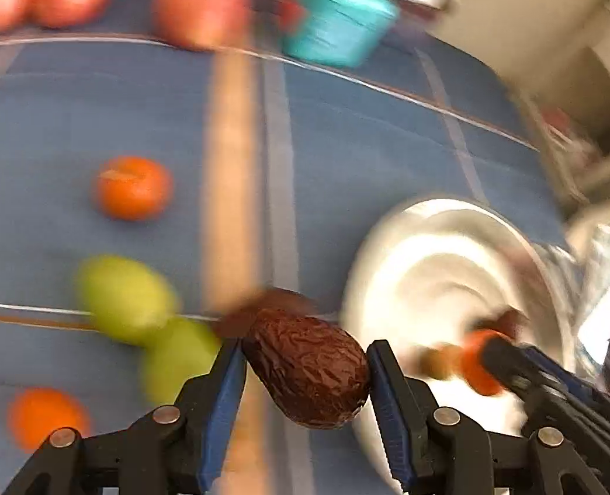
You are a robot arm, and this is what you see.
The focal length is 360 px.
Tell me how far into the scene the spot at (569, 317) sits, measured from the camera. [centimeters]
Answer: 27.8 cm
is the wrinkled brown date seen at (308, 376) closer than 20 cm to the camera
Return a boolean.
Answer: true
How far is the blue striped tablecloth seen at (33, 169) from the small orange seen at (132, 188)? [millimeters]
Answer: 83 mm
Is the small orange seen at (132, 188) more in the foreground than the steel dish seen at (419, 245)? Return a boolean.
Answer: true
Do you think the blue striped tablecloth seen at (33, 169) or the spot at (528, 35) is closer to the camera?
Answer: the blue striped tablecloth seen at (33, 169)
